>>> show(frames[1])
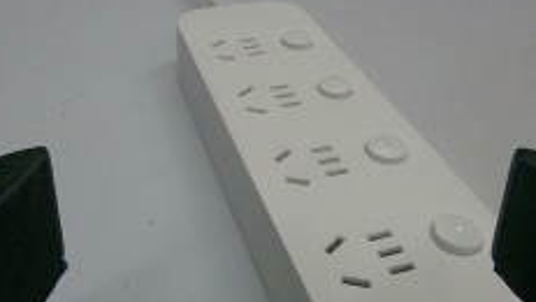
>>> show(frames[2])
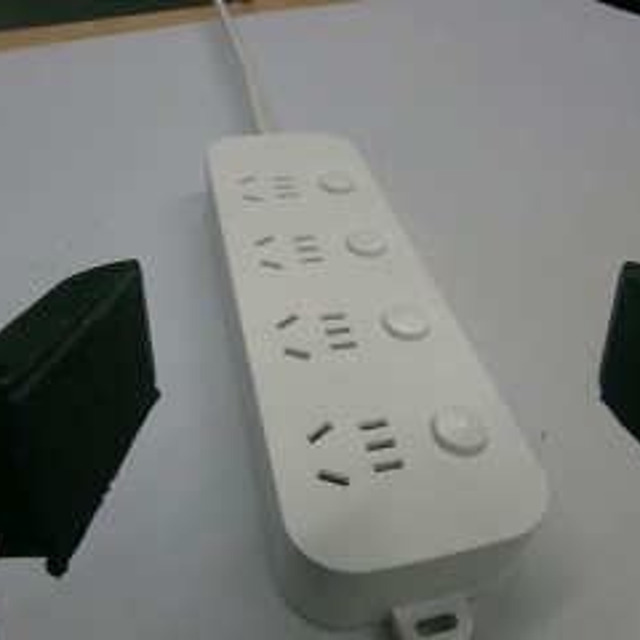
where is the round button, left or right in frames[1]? Right
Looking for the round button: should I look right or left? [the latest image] Right
